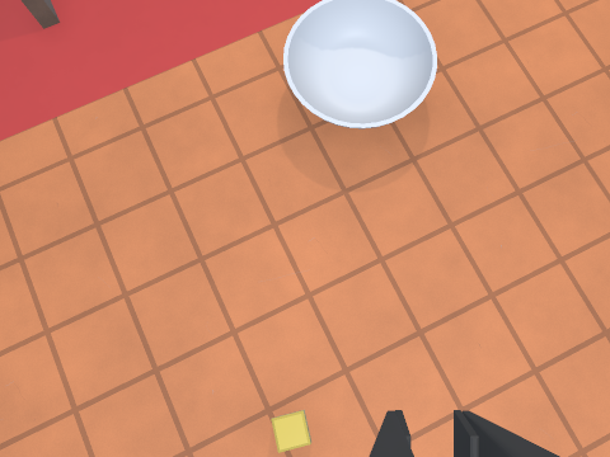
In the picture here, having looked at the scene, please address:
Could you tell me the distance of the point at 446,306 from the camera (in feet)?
1.14

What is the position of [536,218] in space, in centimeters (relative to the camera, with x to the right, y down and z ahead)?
(14.9, -0.6, 35.9)

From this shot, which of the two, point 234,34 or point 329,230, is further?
point 234,34

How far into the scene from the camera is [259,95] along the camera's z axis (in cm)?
39.1

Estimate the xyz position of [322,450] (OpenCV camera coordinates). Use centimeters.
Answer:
(1.0, 12.8, 32.8)

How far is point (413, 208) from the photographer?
1.196 feet

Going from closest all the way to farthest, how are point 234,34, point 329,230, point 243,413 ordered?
point 243,413
point 329,230
point 234,34

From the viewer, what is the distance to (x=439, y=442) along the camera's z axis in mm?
326

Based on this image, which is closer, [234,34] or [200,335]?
[200,335]

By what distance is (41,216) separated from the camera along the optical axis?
0.37 meters

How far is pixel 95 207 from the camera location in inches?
14.73

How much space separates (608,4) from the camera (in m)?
0.40

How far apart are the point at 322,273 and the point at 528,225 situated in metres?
0.14

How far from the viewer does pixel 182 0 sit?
1.45m

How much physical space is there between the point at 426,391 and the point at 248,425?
10.6 centimetres

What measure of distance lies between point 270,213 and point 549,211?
0.592 ft

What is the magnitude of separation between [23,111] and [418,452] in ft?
4.43

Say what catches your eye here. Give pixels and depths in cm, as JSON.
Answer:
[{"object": "bowl", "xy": [360, 61], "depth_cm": 39.1}, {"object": "block", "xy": [291, 430], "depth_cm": 31.4}]
